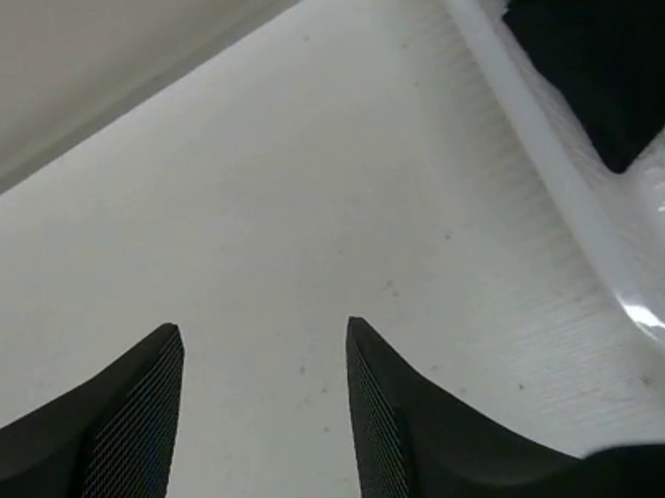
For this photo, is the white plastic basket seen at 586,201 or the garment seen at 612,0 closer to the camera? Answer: Pretty sure it's the white plastic basket.
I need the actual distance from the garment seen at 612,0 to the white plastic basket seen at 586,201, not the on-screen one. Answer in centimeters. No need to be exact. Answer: Roughly 14 centimeters.
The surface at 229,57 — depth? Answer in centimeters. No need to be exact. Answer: The surface at 229,57 sits about 52 centimeters away.
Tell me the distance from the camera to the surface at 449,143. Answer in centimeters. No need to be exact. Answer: I'd say 42 centimeters.
